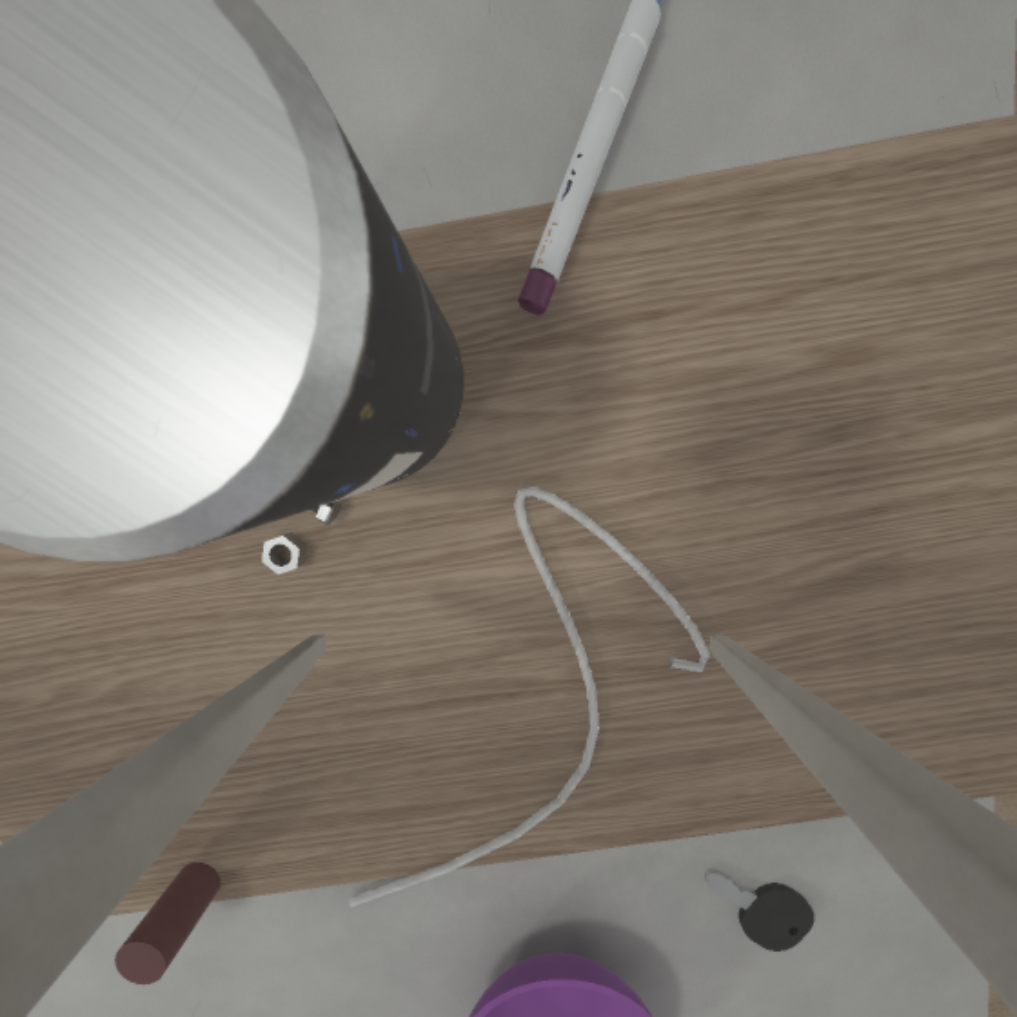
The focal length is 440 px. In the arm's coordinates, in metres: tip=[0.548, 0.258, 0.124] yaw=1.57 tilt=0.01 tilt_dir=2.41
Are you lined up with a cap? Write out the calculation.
Cap: at (167, 925)
Where the gripper would land: (515, 587)
Gap right in the image ~ -0.130 m
Gap up in the image ~ -0.122 m
Image right, in the arm's axes = (cos(yaw), sin(yaw)) = (cos(1.57), sin(1.57)) = (0.001, 1.000)
Image up, in the arm's axes = (-sin(yaw), cos(yaw)) = (-1.000, 0.001)
Move = gap right * image right + gap up * image up = -0.130 * (0.001, 1.000) + (-0.122) * (-1.000, 0.001) = (0.122, -0.130) m
New position = tip + move = (0.548, 0.258) + (0.122, -0.130) = (0.670, 0.128) m
Length of the move = sqrt(0.122**2 + (-0.130)**2) = 0.178 m
Lined up (within 0.02 m)? 0.178 >= 0.02, so no
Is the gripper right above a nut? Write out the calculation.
Nut: at (275, 556)
Where the gripper would land: (515, 587)
Gap right in the image ~ -0.089 m
Gap up in the image ~ 0.013 m
Image right, in the arm's axes = (cos(yaw), sin(yaw)) = (cos(1.57), sin(1.57)) = (0.001, 1.000)
Image up, in the arm's axes = (-sin(yaw), cos(yaw)) = (-1.000, 0.001)
Move = gap right * image right + gap up * image up = -0.089 * (0.001, 1.000) + 0.013 * (-1.000, 0.001) = (-0.013, -0.089) m
New position = tip + move = (0.548, 0.258) + (-0.013, -0.089) = (0.535, 0.169) m
Length of the move = sqrt((-0.013)**2 + (-0.089)**2) = 0.090 m
Lined up (within 0.02 m)? 0.090 >= 0.02, so no
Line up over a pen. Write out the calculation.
Pen: at (591, 153)
Where the gripper would land: (515, 587)
Gap right in the image ~ 0.024 m
Gap up in the image ~ 0.143 m
Image right, in the arm's axes = (cos(yaw), sin(yaw)) = (cos(1.57), sin(1.57)) = (0.001, 1.000)
Image up, in the arm's axes = (-sin(yaw), cos(yaw)) = (-1.000, 0.001)
Move = gap right * image right + gap up * image up = 0.024 * (0.001, 1.000) + 0.143 * (-1.000, 0.001) = (-0.143, 0.024) m
New position = tip + move = (0.548, 0.258) + (-0.143, 0.024) = (0.405, 0.282) m
Length of the move = sqrt((-0.143)**2 + 0.024**2) = 0.145 m
Lined up to begin with (within 0.02 m)? 0.145 >= 0.02, so no
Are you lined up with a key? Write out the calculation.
Key: at (767, 910)
Where the gripper would land: (515, 587)
Gap right in the image ~ 0.105 m
Gap up in the image ~ -0.140 m
Image right, in the arm's axes = (cos(yaw), sin(yaw)) = (cos(1.57), sin(1.57)) = (0.001, 1.000)
Image up, in the arm's axes = (-sin(yaw), cos(yaw)) = (-1.000, 0.001)
Move = gap right * image right + gap up * image up = 0.105 * (0.001, 1.000) + (-0.140) * (-1.000, 0.001) = (0.140, 0.105) m
New position = tip + move = (0.548, 0.258) + (0.140, 0.105) = (0.688, 0.363) m
Length of the move = sqrt(0.140**2 + 0.105**2) = 0.175 m
Lined up (within 0.02 m)? 0.175 >= 0.02, so no
